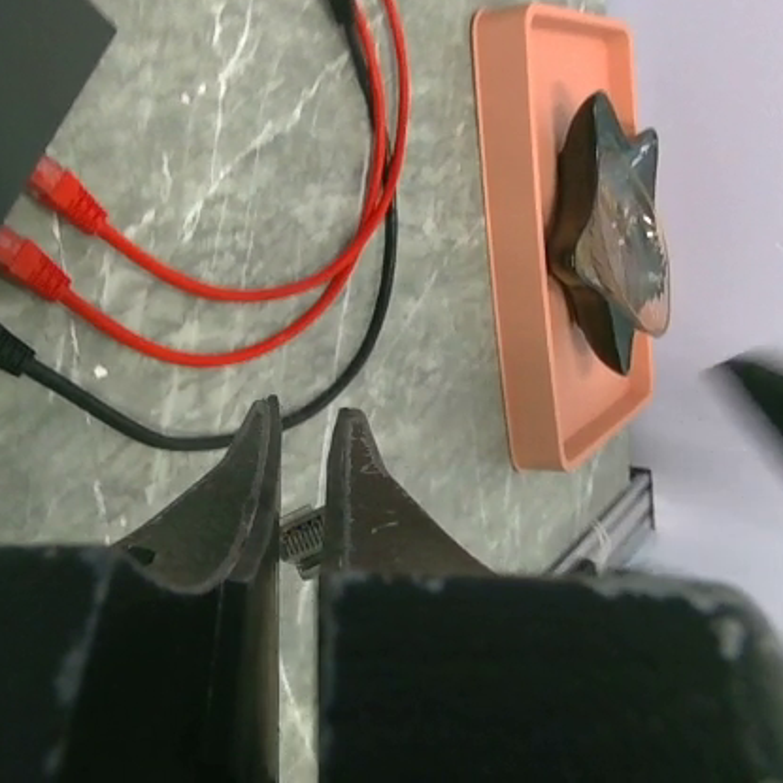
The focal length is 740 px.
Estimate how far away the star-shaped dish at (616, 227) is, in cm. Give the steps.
Physical size ≈ 20.9 cm
Opposite edges: (592, 95), (618, 372)
Size in pixels = √((618 - 592)² + (372 - 95)²) = 278 px
Distance = focal length × physical size / size in pixels = 740 × 20.9 / 278 = 55.6 cm
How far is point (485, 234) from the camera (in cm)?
52.0
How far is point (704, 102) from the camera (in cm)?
70.4
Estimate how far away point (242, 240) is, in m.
0.341
